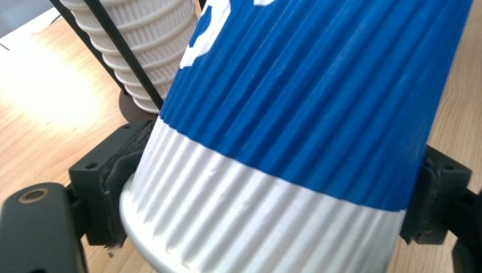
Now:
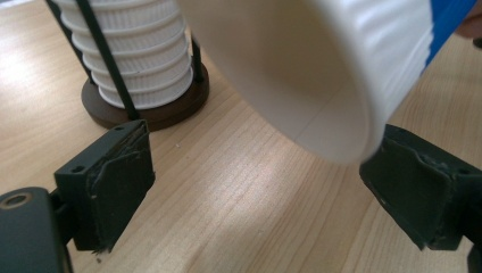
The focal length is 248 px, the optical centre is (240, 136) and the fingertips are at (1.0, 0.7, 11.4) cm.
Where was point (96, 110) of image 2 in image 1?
[134, 119]
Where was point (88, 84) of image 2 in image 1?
[122, 96]
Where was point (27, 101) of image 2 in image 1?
[77, 120]
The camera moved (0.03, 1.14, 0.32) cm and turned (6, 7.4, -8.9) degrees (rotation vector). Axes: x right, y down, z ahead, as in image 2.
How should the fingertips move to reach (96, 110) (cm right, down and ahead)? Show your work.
Match in image 1: (134, 119)
Lens distortion: small
Corrected for the turn = (134, 119) rotated by (-6, -7.4, 8.9) degrees = (97, 125)
Shift in y = 125 - 110 = 15 px
Pixels from centre = 125 - 136 = -11 px
Depth = (focal length * move down - pixels from centre * move ahead) / shift = (248 * 1.14 - (-11) * 0.32) / 15 = (282.72 - (-3.52)) / 15 = 286.24 / 15 = 19.1 cm
Right of the camera: about -11.3 cm
Down from the camera: about -2.0 cm
Offset = (right, down, depth) - fingertips = (-11.3, -2.0, 19.1) - (1.0, 0.7, 11.4) = (-12.3, -2.7, 7.7) cm
Between the fingers? no
